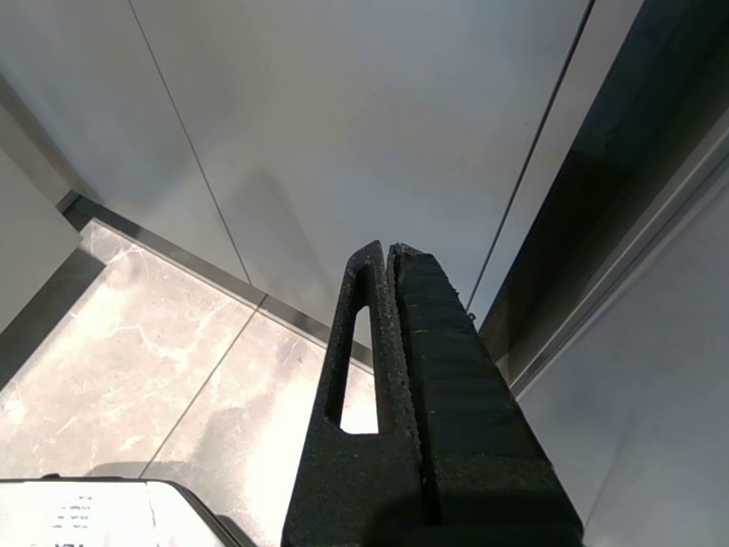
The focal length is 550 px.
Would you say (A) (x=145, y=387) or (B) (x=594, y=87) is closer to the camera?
(B) (x=594, y=87)

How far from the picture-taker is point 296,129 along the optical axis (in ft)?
1.47

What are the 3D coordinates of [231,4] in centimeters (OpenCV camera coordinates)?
(-8.9, -17.9, 36.7)

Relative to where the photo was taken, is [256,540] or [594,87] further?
[256,540]

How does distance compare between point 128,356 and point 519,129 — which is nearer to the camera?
point 519,129

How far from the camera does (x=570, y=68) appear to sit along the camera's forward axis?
29.1cm

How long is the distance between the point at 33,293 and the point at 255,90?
0.61 m

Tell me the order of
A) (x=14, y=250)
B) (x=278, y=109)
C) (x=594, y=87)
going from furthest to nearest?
(x=14, y=250) > (x=278, y=109) > (x=594, y=87)

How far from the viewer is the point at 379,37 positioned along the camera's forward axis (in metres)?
0.33

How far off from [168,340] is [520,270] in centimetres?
64.8

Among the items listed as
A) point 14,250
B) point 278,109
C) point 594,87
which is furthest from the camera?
point 14,250

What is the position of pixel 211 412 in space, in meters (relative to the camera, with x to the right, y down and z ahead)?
(-0.243, 0.219, 0.860)

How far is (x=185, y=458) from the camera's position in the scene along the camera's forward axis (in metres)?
0.83

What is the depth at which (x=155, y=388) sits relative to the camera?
34.51 inches

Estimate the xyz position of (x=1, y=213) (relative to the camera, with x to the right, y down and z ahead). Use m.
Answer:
(-0.487, -0.080, 0.721)

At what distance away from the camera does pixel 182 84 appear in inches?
18.68

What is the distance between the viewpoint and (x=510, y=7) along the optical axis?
27.8 centimetres

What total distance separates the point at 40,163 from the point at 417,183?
651 mm

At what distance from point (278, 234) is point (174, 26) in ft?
0.88

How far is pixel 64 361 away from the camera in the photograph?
89.2cm

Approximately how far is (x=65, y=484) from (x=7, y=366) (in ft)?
1.42

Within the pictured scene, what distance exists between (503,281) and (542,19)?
255 mm

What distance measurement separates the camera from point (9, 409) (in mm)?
859
